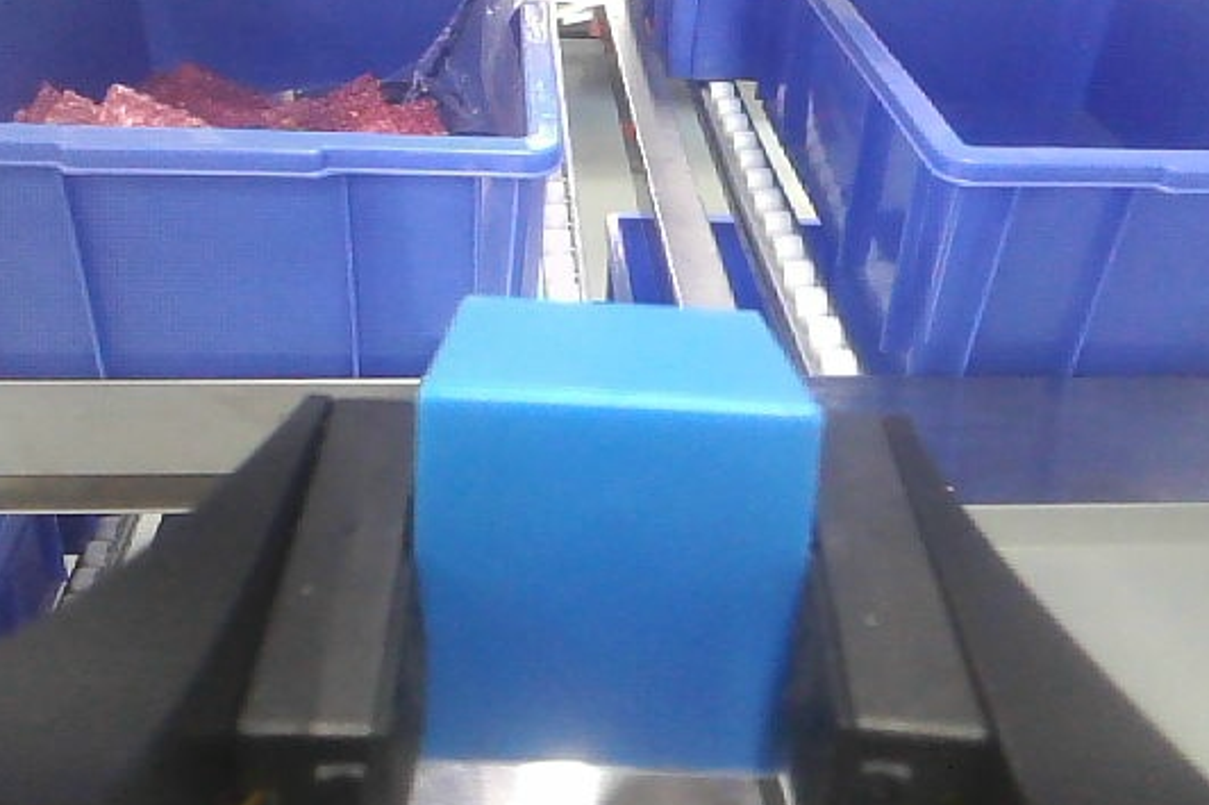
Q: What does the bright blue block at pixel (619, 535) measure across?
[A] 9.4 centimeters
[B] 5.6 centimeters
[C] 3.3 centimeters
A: [C] 3.3 centimeters
